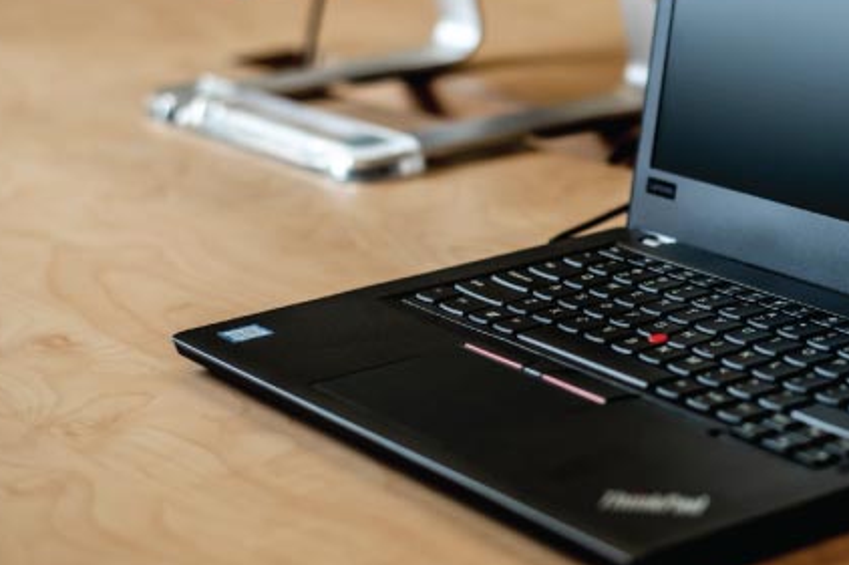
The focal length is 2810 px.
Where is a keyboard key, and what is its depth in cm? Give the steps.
Pixel: (594, 356)
Edge pixels: (524, 332), (664, 379)
Span in the image = √((664 − 524)² + (379 − 332)²) = 148 px
Real span ≈ 5.7 cm
Distance from the camera = focal length × real span / span in the image = 2810 × 5.7 / 148 = 108.2 cm
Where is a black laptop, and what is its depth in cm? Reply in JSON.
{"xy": [835, 181], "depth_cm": 116.4}
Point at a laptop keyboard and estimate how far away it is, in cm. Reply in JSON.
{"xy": [735, 354], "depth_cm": 108.2}
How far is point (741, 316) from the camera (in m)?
1.118
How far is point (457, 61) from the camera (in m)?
1.691
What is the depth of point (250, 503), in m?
1.012
